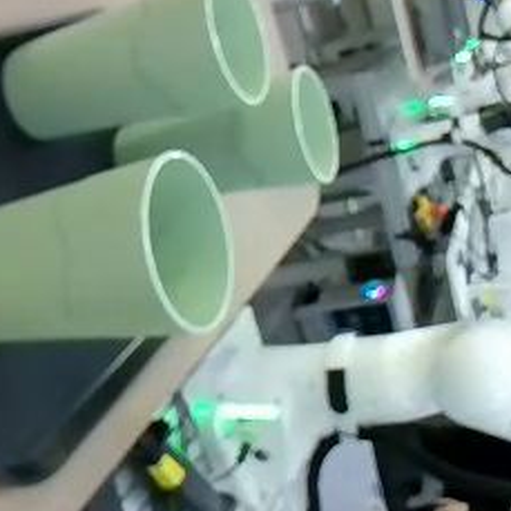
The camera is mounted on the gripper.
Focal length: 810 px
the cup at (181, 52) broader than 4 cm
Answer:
yes
